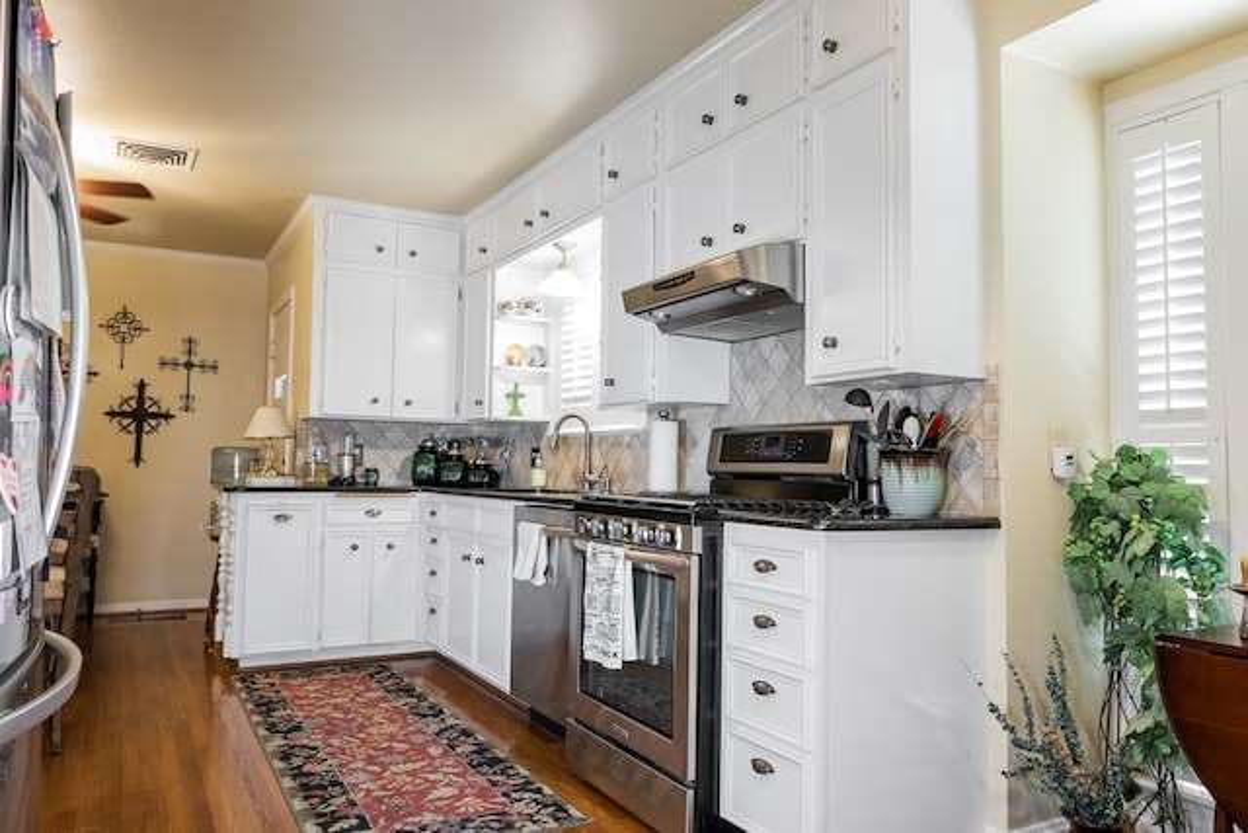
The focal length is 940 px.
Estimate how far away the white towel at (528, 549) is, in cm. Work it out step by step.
Edge pixels: (535, 522), (530, 583)
Actual size ≈ 24.2 cm
Size in pixels = √((535 - 530)² + (583 - 522)²) = 61 px
Distance from the camera = focal length × actual size / size in pixels = 940 × 24.2 / 61 = 372.9 cm
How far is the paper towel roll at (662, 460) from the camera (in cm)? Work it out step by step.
Edge pixels: (665, 418), (663, 492)
Actual size ≈ 31.7 cm
Size in pixels = √((665 - 663)² + (492 - 418)²) = 74 px
Distance from the camera = focal length × actual size / size in pixels = 940 × 31.7 / 74 = 402.7 cm
